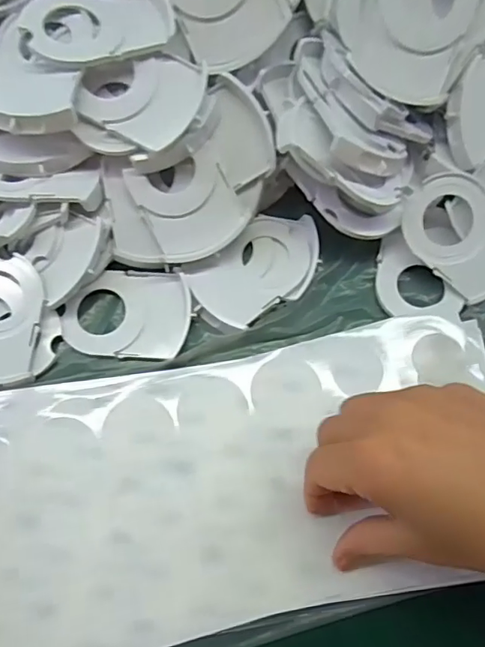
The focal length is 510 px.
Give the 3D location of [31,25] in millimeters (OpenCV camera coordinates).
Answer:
(-113, -156, 296)

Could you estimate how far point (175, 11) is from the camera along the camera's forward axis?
30.9 cm

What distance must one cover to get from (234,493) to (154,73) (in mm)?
233

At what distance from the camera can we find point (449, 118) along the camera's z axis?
0.32 meters

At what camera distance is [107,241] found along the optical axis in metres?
0.31

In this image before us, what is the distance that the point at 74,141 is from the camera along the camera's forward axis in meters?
0.30

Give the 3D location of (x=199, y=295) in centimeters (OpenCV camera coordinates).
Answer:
(-2.6, -1.5, 31.0)

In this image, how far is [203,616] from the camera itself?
0.785 ft

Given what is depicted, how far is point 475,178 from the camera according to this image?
1.047 ft

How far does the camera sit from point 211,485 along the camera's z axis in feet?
0.87

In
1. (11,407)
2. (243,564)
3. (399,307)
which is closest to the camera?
(243,564)

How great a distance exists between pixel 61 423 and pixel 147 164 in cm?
15.2

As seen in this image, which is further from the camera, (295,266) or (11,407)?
(295,266)

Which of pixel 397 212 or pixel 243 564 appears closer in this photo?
pixel 243 564

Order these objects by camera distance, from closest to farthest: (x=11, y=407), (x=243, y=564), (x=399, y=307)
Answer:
(x=243, y=564) → (x=11, y=407) → (x=399, y=307)

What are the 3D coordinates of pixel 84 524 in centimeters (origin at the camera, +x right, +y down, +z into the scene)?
(-8.3, 10.6, 25.7)

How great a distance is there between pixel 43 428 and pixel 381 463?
18.2cm

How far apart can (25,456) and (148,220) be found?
0.15 meters

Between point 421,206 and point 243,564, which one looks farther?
point 421,206

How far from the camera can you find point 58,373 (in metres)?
0.29

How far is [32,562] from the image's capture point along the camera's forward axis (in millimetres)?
248

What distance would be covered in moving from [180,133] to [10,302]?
136 millimetres

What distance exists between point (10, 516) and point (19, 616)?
0.163ft
